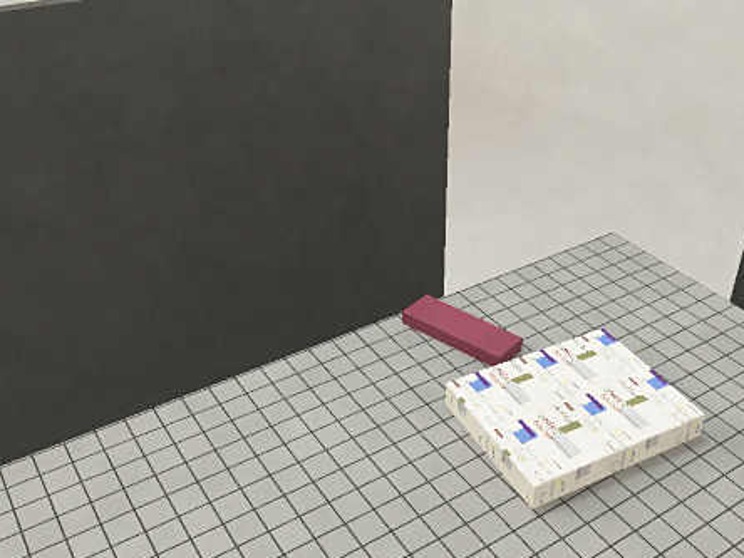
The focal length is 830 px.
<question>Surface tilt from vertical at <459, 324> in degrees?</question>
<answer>~90 degrees</answer>
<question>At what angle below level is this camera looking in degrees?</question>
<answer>~33 degrees</answer>
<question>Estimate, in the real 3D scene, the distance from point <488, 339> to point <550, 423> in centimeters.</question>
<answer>~11.9 cm</answer>
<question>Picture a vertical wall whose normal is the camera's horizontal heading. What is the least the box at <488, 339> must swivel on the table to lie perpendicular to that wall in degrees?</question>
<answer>~48 degrees</answer>
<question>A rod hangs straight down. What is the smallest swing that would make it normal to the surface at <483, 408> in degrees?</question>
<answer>~1 degree</answer>
